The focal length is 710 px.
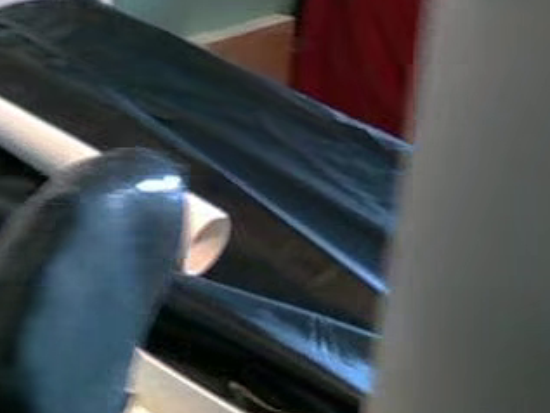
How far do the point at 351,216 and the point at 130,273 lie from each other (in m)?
0.461

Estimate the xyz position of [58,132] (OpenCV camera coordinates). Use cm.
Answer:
(-14.7, -5.0, 48.4)

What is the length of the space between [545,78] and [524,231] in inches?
0.45

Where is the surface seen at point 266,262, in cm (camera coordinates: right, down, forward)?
(-0.5, 3.7, 47.8)

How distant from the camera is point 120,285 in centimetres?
7.7

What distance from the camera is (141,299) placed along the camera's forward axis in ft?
0.267

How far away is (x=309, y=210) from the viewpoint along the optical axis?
1.736 ft

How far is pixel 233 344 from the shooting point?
0.384m

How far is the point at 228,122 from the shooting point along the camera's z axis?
614 mm

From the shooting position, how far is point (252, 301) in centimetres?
41.2

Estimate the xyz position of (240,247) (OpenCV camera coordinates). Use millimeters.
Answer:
(-23, 27, 485)

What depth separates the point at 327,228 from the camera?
1.699 ft

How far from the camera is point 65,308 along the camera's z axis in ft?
0.225

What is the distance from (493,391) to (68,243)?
42mm

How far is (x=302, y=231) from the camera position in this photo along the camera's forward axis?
507mm
